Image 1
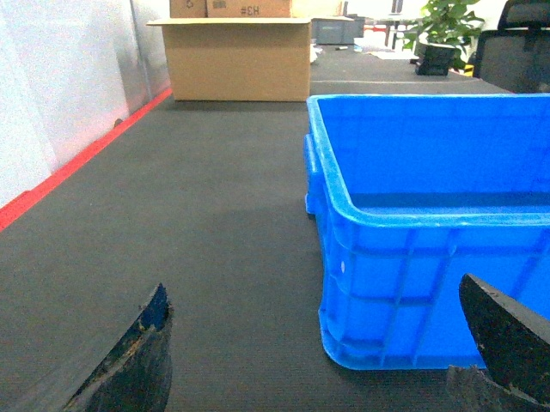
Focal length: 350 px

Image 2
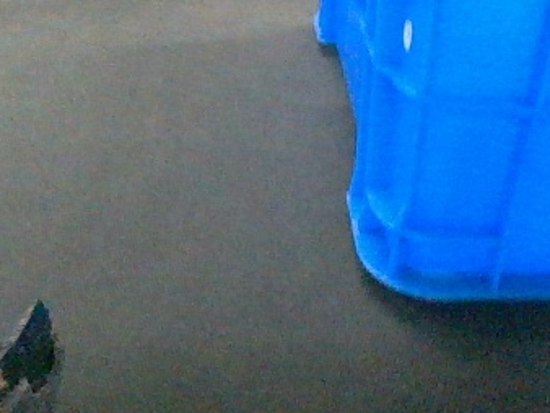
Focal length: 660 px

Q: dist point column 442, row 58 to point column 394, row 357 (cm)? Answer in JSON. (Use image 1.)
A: {"result_cm": 162.9}
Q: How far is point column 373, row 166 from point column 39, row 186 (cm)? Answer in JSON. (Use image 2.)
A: {"result_cm": 17.9}
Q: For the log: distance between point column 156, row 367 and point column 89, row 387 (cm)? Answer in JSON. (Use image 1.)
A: {"result_cm": 1.8}
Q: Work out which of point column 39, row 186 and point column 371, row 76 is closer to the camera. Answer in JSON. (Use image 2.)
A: {"result": "point column 371, row 76"}
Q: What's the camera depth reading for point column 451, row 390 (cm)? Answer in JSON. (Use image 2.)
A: {"result_cm": 24.3}
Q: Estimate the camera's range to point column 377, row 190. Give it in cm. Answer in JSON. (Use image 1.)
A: {"result_cm": 57.1}
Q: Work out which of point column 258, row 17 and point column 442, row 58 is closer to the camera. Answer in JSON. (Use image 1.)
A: {"result": "point column 258, row 17"}
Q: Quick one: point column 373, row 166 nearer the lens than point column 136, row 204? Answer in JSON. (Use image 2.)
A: {"result": true}
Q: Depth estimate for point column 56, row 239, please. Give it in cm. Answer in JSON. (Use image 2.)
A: {"result_cm": 30.7}
